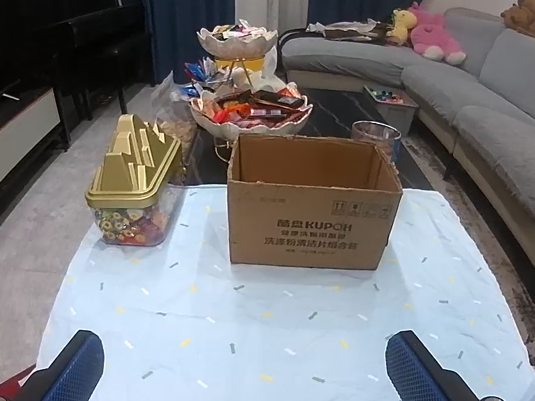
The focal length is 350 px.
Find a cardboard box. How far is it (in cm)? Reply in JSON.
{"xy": [306, 201], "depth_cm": 44.2}
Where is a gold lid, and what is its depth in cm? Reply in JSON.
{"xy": [141, 161], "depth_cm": 52.7}
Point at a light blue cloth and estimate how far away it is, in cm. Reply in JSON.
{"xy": [243, 379], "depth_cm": 38.8}
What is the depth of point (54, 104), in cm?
156.0
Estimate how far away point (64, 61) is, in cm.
155.2
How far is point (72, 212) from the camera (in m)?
1.330
